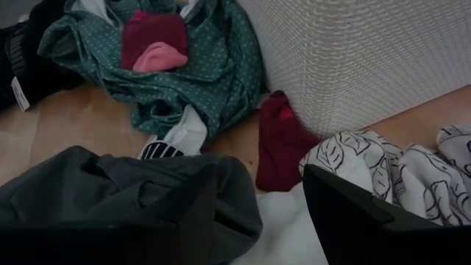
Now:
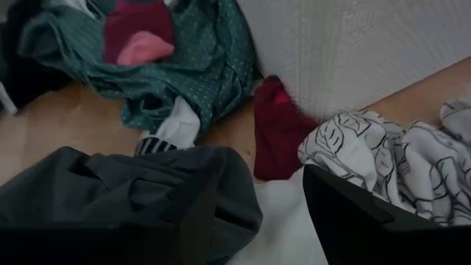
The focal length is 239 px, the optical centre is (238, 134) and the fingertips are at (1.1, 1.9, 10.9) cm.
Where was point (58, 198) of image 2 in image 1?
[67, 196]
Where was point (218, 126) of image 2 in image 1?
[225, 137]
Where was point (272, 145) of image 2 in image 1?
[275, 158]
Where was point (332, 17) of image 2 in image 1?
[338, 44]
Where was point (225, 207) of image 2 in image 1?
[227, 213]
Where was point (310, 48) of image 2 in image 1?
[317, 70]
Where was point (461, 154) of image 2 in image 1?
[454, 179]
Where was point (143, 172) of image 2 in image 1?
[152, 176]
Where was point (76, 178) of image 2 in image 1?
[86, 177]
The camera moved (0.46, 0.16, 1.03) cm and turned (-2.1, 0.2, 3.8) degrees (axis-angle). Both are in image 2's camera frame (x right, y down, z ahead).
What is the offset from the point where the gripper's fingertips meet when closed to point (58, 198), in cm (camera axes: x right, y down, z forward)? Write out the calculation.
In image 1: (67, 196)
Lens distortion: small
With the camera's turn undone = (67, 196) rotated by (2.1, -0.2, -3.8) degrees = (72, 198)
Shift in x = 72 − 58 = 14 px
Pixels from centre = 72 − 238 = -166 px
Depth = (focal length × move right − pixels from centre × move ahead) ÷ shift = (239 × 0.46 − (-166) × 1.03) ÷ 14 = (109.94 − (-170.98)) ÷ 14 = 280.92 ÷ 14 = 20.1 cm
Right of the camera ≈ -15.4 cm
Down from the camera ≈ 5.5 cm
Offset = (right, down, depth) − fingertips = (-15.4, 5.5, 20.1) − (1.1, 1.9, 10.9) = (-16.5, 3.6, 9.2) cm
Between the fingers? no
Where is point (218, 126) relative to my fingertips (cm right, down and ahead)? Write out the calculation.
In image 1: (225, 137)
Lens distortion: small
With the camera's turn undone = (225, 137) rotated by (2.1, -0.2, -3.8) degrees = (224, 129)
Shift in x = 224 − 218 = 6 px, too small to triangulate
Depth by eye ≈ 29.0 cm
Right of the camera = (x − centre x) × depth ÷ focal length = (218 − 238) × 29.0 ÷ 239 = -2.4 cm
Down from the camera = (y − centre y) × depth ÷ focal length = (126 − 134) × 29.0 ÷ 239 = -1.0 cm
Offset = (right, down, depth) − fingertips = (-2.4, -1.0, 29.0) − (1.1, 1.9, 10.9) = (-3.5, -2.9, 18.1) cm
Between the fingers? no
